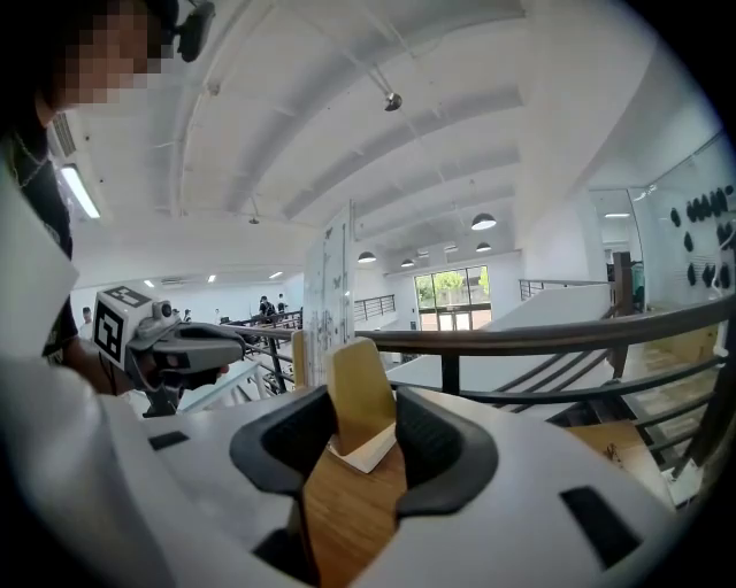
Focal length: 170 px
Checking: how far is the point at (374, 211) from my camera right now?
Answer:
The estimated depth of the point at (374, 211) from the camera is 4.53 metres.
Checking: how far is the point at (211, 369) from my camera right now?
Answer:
The estimated depth of the point at (211, 369) from the camera is 0.17 metres.
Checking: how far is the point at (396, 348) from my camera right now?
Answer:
The estimated depth of the point at (396, 348) from the camera is 0.63 metres.
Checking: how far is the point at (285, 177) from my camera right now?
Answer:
The estimated depth of the point at (285, 177) from the camera is 2.89 metres.
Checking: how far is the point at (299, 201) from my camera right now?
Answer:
The estimated depth of the point at (299, 201) from the camera is 3.79 metres.
